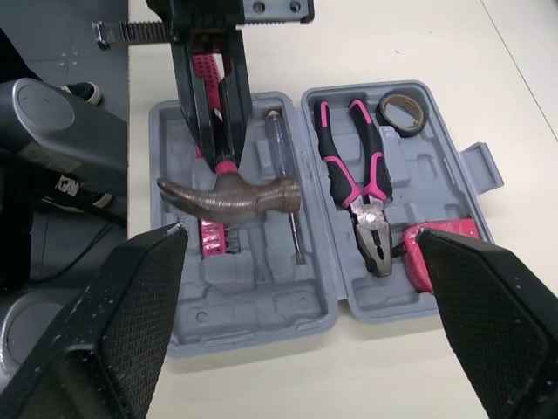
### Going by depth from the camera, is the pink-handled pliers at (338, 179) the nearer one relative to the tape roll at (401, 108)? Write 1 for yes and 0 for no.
1

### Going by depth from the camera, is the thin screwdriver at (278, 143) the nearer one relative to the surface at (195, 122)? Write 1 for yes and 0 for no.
0

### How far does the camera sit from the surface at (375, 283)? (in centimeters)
24.7 cm

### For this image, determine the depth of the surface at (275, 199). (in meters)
0.176 m

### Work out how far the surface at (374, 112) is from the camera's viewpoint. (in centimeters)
31.0 cm

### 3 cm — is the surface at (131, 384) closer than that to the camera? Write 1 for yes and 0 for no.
0

